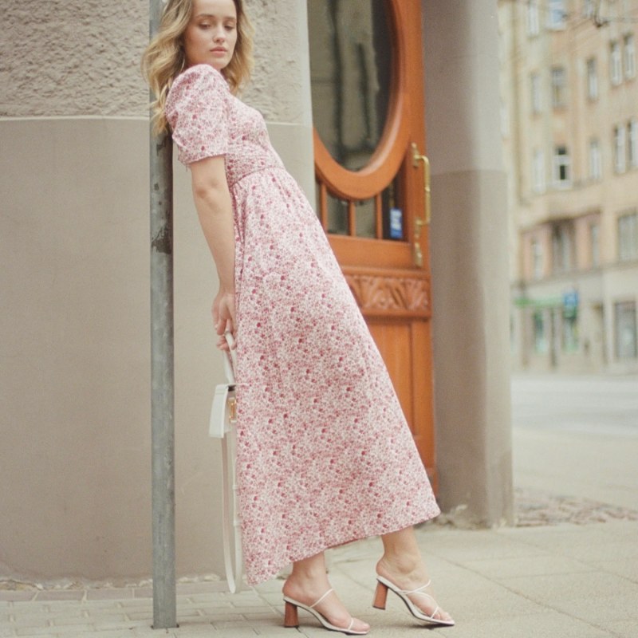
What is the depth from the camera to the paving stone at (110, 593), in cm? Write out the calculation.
Edge pixels: (85, 593), (135, 592)
True size parallel to the image plane ≈ 17.7 cm
Size in the image = √((135 − 85)² + (593 − 592)²) = 50 px
Focal length ≈ 1160 px
Distance = focal length × true size ÷ size in the image = 1160 × 17.7 ÷ 50 = 410.6 cm
